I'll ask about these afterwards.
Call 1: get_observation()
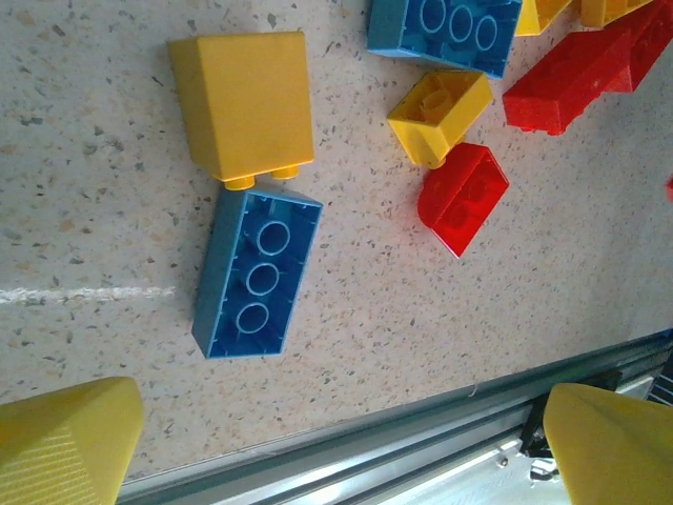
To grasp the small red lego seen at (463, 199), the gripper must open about 38 millimetres.
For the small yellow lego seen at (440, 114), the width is 42 millimetres.
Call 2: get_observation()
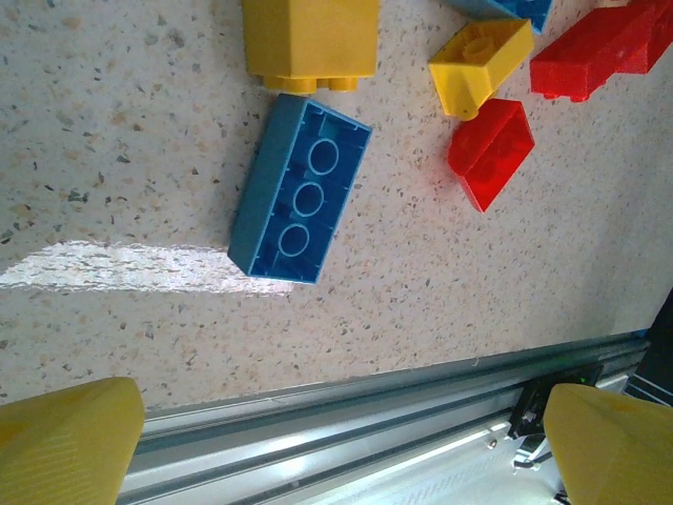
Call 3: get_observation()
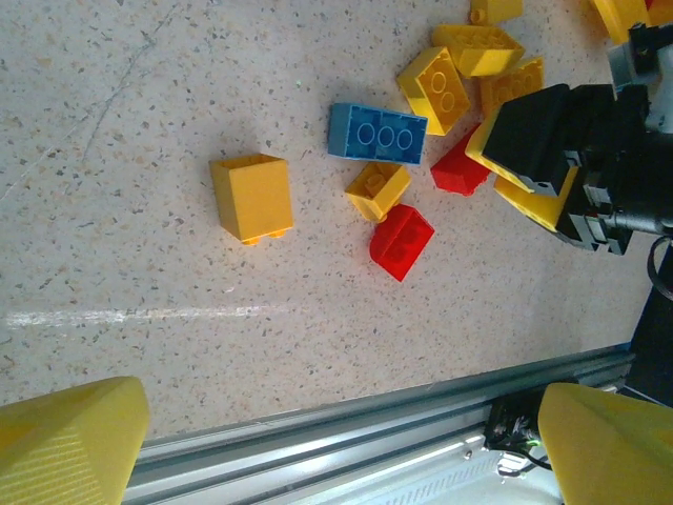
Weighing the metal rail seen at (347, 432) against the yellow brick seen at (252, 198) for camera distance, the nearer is the yellow brick.
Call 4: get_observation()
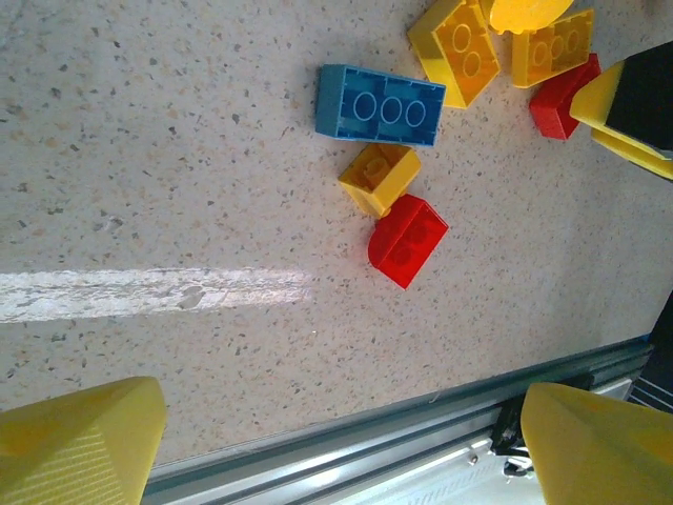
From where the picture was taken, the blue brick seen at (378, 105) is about 195 millimetres away.
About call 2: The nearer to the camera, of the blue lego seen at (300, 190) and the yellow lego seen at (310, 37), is the yellow lego.
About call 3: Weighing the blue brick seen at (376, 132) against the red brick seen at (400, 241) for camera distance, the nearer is the blue brick.
